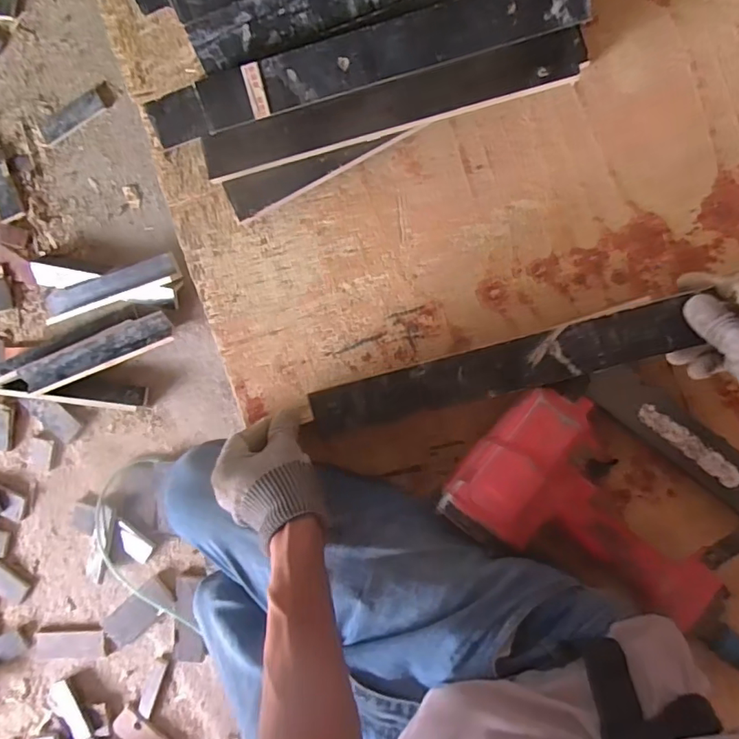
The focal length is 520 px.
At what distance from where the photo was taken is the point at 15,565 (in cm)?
144.9

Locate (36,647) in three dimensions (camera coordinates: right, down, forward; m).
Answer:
(-0.880, 0.736, 1.437)

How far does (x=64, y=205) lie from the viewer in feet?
4.528

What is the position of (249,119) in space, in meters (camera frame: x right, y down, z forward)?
(-0.120, -0.250, 0.520)

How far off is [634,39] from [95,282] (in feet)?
4.098

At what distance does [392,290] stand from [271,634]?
0.336 metres

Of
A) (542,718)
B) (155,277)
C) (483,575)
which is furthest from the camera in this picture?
(155,277)

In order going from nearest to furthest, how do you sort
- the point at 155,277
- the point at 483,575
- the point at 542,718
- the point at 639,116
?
the point at 542,718 → the point at 483,575 → the point at 639,116 → the point at 155,277

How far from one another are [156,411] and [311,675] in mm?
1086

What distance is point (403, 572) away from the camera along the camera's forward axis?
45.8 cm

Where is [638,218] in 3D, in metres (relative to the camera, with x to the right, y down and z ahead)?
(0.265, -0.149, 0.506)

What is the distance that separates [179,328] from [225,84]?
2.903ft

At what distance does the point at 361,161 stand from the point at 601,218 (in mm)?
251

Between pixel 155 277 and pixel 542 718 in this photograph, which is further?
pixel 155 277

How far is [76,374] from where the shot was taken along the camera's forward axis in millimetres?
1323

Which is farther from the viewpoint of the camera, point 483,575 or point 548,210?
point 548,210

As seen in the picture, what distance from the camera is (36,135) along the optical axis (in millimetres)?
1374

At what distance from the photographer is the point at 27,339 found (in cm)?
138.2

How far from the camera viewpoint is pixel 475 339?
541mm

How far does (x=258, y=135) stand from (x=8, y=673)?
1.632m

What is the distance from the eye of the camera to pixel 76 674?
4.570ft

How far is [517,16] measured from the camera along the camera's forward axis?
1.533ft

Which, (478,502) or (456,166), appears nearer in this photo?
(478,502)
